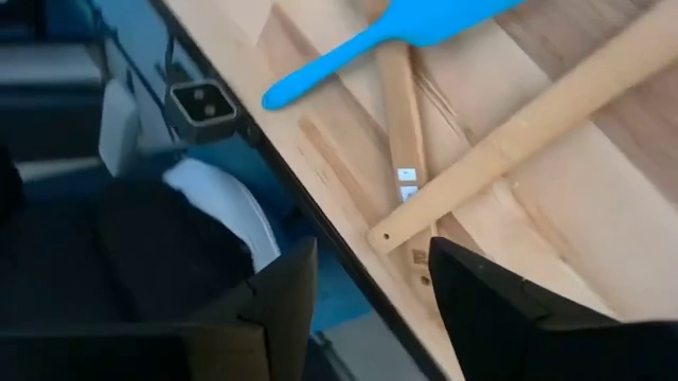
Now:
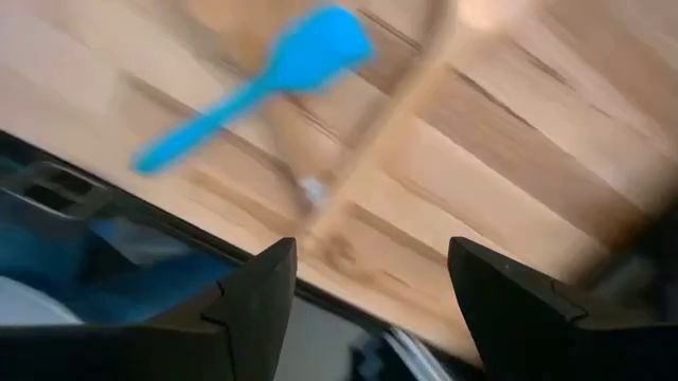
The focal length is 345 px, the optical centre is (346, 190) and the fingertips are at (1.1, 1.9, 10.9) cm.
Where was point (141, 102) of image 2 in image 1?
[282, 38]
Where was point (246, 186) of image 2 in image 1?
[344, 150]
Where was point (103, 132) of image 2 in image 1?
[251, 62]
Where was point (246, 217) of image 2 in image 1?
[338, 185]
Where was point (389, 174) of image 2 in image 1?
[514, 193]
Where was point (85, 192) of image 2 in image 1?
[226, 112]
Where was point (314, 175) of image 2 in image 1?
[416, 167]
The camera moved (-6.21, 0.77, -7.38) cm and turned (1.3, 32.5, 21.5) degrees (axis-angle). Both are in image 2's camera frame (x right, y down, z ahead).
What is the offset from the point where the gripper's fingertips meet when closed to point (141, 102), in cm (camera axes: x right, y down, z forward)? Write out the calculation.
Same point in image 1: (282, 38)
Lens distortion: small
With the camera's turn undone = (282, 38) rotated by (-1.3, -32.5, -21.5) degrees = (-52, 81)
Disparity in x = -52 - 141 = -193 px
Pixels from centre = -52 - 346 = -398 px
Depth = (focal length × move right - pixels from centre × move ahead) / disparity = (345 × (-6.21) - (-398) × (-7.38)) / (-193) = (-2142.45 - 2937.24) / (-193) = -5079.69 / (-193) = 26.3 cm
Right of the camera ≈ -15.8 cm
Down from the camera ≈ -6.8 cm
Offset = (right, down, depth) - fingertips = (-15.8, -6.8, 26.3) - (1.1, 1.9, 10.9) = (-16.9, -8.7, 15.4) cm
Would closing now pinch that exact spot? no
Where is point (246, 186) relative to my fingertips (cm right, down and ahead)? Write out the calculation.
Same point in image 1: (344, 150)
Lens distortion: small
With the camera's turn undone = (344, 150) rotated by (-1.3, -32.5, -21.5) degrees = (112, 197)
Disparity in x = 112 - 246 = -134 px
Pixels from centre = 112 - 346 = -234 px
Depth = (focal length × move right - pixels from centre × move ahead) / disparity = (345 × (-6.21) - (-234) × (-7.38)) / (-134) = (-2142.45 - 1726.92) / (-134) = -3869.37 / (-134) = 28.9 cm
Right of the camera = (x - centre x) × depth / focal length = (246 - 346) × 28.9 / 345 = -8.4 cm
Down from the camera = (y - centre y) × depth / focal length = (186 - 190) × 28.9 / 345 = -0.3 cm
Offset = (right, down, depth) - fingertips = (-8.4, -0.3, 28.9) - (1.1, 1.9, 10.9) = (-9.5, -2.2, 18.0) cm
Would closing now pinch that exact spot? no
